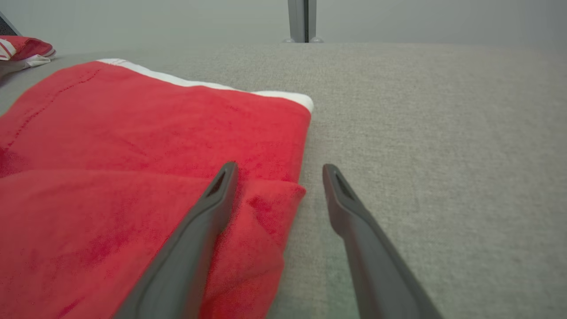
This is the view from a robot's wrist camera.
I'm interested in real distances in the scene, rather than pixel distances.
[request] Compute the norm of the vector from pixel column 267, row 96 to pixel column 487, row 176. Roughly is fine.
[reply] About 141 mm
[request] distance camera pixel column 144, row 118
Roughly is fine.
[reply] About 119 mm
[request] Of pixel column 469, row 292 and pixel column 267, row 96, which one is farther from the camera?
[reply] Pixel column 267, row 96
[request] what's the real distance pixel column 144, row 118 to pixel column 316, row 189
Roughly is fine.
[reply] About 105 mm
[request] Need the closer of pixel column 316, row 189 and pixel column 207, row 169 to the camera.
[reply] Pixel column 207, row 169
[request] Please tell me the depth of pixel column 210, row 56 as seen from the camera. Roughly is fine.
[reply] About 263 mm
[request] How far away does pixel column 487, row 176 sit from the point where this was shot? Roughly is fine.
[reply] About 125 mm
